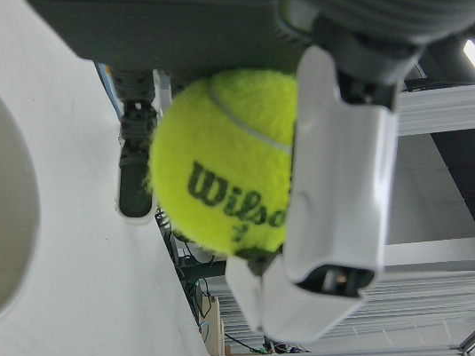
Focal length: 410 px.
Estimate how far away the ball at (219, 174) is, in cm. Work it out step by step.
Real span: about 4.9 cm
Endpoints: (214, 252), (227, 71)
Span in the image = sqrt((227 - 214)^2 + (252 - 71)^2) = 181 px
Distance from the camera = focal length * real span / span in the image = 410 * 4.9 / 181 = 11.1 cm
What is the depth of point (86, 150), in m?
0.51
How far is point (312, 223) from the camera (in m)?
0.07
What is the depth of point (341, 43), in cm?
6.9
